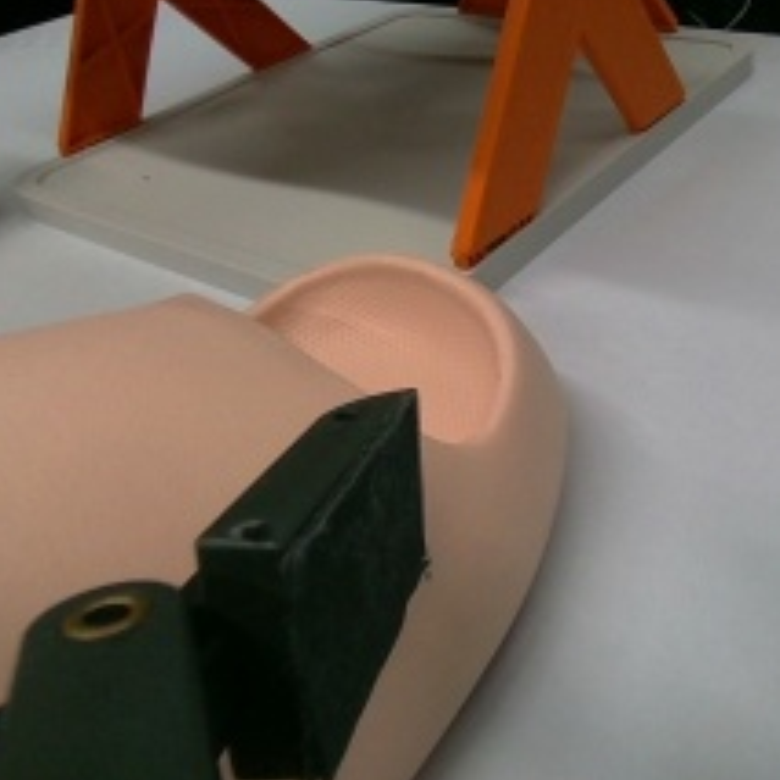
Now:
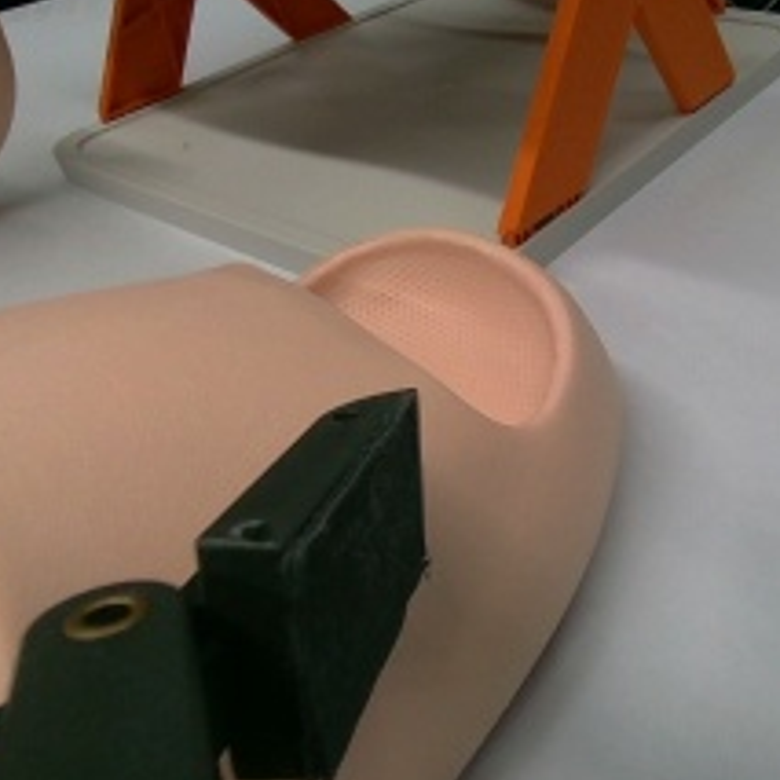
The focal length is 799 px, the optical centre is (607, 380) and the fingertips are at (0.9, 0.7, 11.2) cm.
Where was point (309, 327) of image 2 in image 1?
[254, 356]
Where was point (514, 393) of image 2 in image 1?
[457, 412]
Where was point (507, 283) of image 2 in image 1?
[454, 306]
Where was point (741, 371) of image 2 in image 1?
[691, 383]
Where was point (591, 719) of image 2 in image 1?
[545, 725]
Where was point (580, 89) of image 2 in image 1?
[526, 112]
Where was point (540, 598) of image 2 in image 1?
[490, 605]
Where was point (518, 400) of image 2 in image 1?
[461, 419]
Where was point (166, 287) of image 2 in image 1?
[113, 320]
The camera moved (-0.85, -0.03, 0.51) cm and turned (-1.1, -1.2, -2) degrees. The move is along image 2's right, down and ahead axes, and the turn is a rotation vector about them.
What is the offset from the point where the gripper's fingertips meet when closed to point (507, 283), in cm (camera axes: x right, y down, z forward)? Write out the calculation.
In image 1: (454, 306)
Lens distortion: small
Without the rotation = (454, 306) rotated by (1.1, 1.2, 2) degrees = (474, 286)
Shift in x = 474 − 507 = -33 px
Pixels from centre = 474 − 607 = -133 px
Depth = (focal length × move right − pixels from centre × move ahead) / shift = (799 × (-0.85) − (-133) × 0.51) / (-33) = (-679.15 − (-67.83)) / (-33) = -611.32 / (-33) = 18.5 cm
Right of the camera = (x − centre x) × depth / focal length = (507 − 607) × 18.5 / 799 = -2.3 cm
Down from the camera = (y − centre y) × depth / focal length = (283 − 380) × 18.5 / 799 = -2.2 cm
Offset = (right, down, depth) − fingertips = (-2.3, -2.2, 18.5) − (0.9, 0.7, 11.2) = (-3.2, -2.9, 7.3) cm
Between the fingers? no
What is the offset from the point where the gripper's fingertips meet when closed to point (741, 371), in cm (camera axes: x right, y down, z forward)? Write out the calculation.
In image 1: (691, 383)
Lens distortion: small
Without the rotation = (691, 383) rotated by (1.1, 1.2, 2) degrees = (708, 371)
Shift in x = 708 − 741 = -33 px
Pixels from centre = 708 − 607 = 101 px
Depth = (focal length × move right − pixels from centre × move ahead) / shift = (799 × (-0.85) − 101 × 0.51) / (-33) = (-679.15 − 51.51) / (-33) = -730.66 / (-33) = 22.1 cm
Right of the camera = (x − centre x) × depth / focal length = (741 − 607) × 22.1 / 799 = 3.7 cm
Down from the camera = (y − centre y) × depth / focal length = (371 − 380) × 22.1 / 799 = -0.2 cm
Offset = (right, down, depth) − fingertips = (3.7, -0.2, 22.1) − (0.9, 0.7, 11.2) = (2.8, -0.9, 10.9) cm
Between the fingers? no
